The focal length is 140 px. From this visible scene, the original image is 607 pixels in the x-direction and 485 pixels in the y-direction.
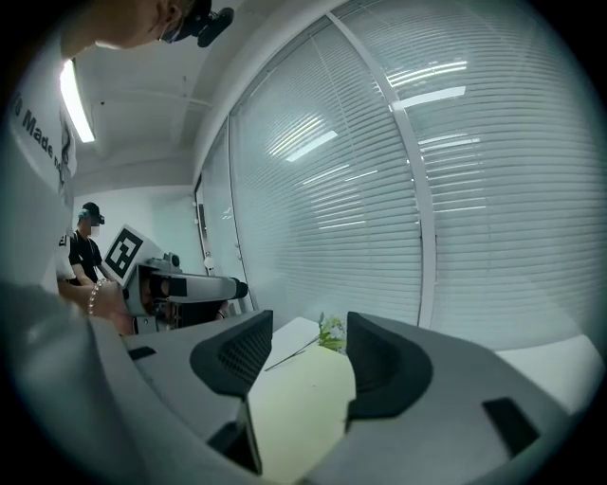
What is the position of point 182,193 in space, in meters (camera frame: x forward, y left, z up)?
(2.182, 2.344, 0.903)

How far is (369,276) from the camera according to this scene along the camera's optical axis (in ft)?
1.434

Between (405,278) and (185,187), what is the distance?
3.411m

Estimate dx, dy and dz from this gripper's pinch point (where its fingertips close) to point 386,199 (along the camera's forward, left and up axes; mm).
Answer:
(265, -241, 172)

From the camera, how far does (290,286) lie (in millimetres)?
704

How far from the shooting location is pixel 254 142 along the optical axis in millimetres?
756

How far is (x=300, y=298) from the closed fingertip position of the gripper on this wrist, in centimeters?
60.9

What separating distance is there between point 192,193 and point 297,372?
3.226 meters

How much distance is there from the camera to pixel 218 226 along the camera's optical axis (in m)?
1.330

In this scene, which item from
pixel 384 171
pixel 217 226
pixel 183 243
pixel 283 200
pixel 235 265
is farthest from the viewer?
pixel 183 243

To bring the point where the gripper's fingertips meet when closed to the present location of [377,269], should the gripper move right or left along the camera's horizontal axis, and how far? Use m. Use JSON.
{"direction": "right", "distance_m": 0.233}

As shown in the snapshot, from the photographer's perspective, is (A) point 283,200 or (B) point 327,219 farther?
(A) point 283,200

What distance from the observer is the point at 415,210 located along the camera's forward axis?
1.058 feet

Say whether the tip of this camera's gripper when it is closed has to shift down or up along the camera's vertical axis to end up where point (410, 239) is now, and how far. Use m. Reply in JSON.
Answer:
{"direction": "up", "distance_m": 0.057}

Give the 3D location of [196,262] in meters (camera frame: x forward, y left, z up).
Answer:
(2.326, 2.049, -0.420)

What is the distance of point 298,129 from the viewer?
535 mm

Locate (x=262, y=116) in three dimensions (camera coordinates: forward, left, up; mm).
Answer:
(689, 258, 750)

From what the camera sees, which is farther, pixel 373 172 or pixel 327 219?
pixel 327 219

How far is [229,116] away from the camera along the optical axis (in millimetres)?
930

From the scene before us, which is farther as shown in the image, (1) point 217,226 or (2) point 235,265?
(1) point 217,226

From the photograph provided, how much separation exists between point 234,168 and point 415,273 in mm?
1213

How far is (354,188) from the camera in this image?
431 millimetres

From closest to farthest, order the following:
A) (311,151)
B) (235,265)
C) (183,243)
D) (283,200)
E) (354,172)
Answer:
(354,172)
(311,151)
(283,200)
(235,265)
(183,243)

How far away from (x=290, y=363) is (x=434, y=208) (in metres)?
0.603

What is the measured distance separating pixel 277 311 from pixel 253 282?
0.278 m

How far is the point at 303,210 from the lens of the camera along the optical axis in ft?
1.904

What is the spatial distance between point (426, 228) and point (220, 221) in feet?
4.874
